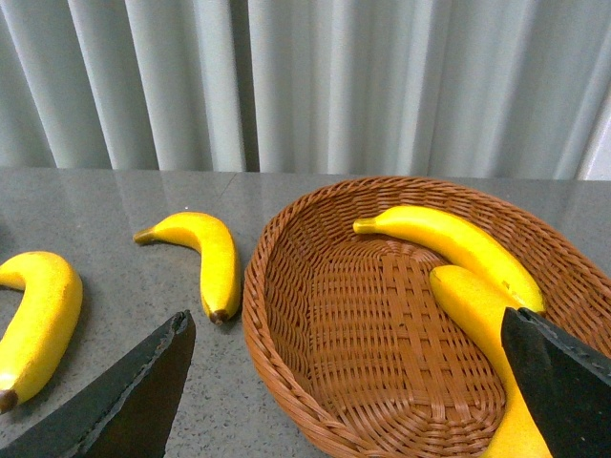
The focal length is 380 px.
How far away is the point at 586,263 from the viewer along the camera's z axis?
0.286 meters

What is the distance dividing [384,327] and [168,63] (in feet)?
1.685

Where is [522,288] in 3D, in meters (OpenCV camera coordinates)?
(0.166, 0.042, 0.289)

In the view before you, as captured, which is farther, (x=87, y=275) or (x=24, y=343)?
(x=87, y=275)

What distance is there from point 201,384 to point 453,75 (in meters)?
0.560

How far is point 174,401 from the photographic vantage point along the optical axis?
0.088 meters

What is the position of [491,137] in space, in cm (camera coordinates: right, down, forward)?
(29.8, -15.4, 60.8)

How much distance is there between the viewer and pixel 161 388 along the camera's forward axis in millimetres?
82

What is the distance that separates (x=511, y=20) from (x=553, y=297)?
427mm

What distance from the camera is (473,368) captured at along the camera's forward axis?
0.270 meters

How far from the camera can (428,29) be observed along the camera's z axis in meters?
0.525

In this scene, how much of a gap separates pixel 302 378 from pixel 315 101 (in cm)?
47.8

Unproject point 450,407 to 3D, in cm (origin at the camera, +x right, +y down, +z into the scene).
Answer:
(9.4, 11.4, 24.6)

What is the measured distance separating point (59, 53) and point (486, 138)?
688mm

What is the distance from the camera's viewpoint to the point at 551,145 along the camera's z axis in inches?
24.02

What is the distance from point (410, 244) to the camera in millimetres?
402

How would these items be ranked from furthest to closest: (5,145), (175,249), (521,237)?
(5,145), (175,249), (521,237)

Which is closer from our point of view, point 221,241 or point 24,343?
point 24,343

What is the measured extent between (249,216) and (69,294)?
23.4cm

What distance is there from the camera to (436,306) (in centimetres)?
32.6

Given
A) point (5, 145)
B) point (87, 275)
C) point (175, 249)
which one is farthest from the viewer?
point (5, 145)

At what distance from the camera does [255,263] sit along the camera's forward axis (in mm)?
291

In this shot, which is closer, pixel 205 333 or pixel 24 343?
pixel 24 343
